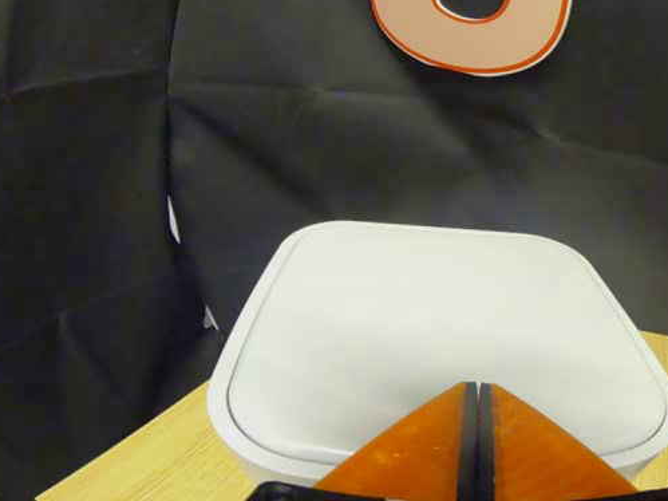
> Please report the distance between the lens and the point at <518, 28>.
Maybe 40.0 cm.
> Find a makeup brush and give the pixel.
The camera can't see the makeup brush from here.
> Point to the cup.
The camera can't see the cup from here.
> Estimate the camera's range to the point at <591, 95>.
Depth: 39.7 cm.
